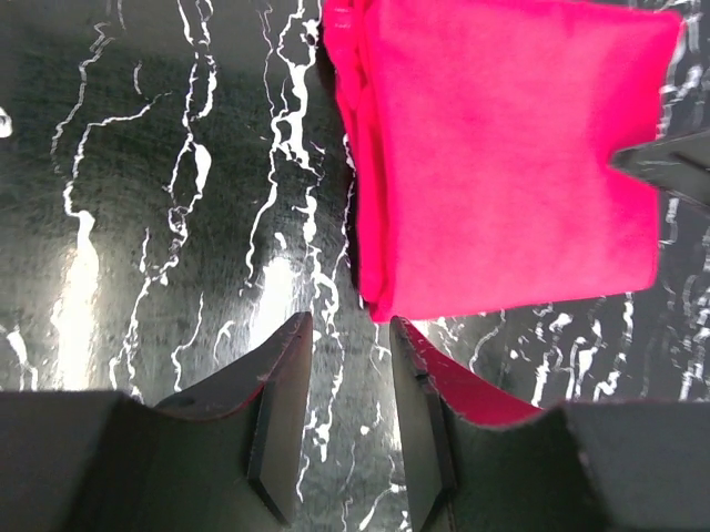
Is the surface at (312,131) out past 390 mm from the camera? No.
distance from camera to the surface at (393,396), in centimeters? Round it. 32 cm.
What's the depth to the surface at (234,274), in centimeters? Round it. 27 cm.
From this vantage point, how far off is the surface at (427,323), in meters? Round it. 0.32 m.
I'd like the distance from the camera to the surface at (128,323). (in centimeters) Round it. 25 cm.
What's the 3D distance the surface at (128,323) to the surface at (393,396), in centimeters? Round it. 18 cm.
